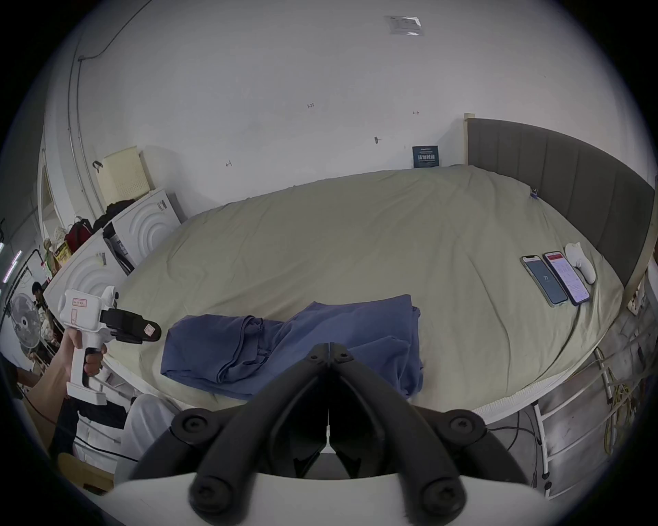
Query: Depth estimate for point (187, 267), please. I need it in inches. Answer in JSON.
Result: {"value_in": 22.6}
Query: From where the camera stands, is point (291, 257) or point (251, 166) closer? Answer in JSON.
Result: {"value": "point (291, 257)"}
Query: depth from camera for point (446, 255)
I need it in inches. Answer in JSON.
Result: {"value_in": 14.5}
